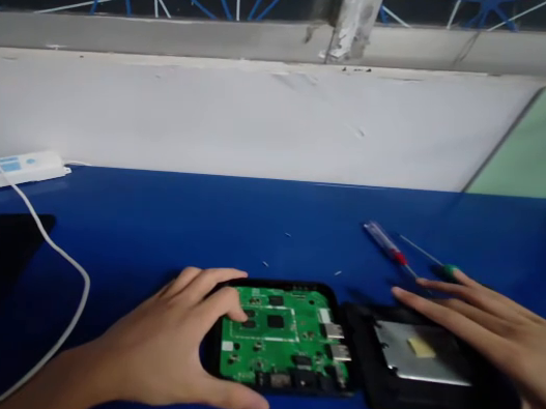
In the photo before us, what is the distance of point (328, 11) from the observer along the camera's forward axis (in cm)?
42.1

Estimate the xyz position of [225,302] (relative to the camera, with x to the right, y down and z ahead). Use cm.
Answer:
(-4.3, 10.5, 29.4)

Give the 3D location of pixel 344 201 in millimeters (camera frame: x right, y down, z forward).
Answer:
(126, -12, 647)

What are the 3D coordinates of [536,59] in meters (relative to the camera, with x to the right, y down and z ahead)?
(0.395, -0.294, 0.523)

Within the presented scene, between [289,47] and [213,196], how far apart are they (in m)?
0.34

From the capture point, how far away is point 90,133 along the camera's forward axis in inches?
18.40

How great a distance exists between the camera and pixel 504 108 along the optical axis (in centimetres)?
50.5

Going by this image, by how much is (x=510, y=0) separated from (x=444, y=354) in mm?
603

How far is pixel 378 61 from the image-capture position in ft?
1.71

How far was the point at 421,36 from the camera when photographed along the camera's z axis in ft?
1.62

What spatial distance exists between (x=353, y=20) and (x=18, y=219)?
56.7 centimetres

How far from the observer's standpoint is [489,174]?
58.2cm

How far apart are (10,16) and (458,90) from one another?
0.68m

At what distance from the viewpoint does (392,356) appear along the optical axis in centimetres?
32.7

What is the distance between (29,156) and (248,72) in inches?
15.60

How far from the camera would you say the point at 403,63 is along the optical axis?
1.727 feet

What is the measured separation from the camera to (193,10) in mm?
395
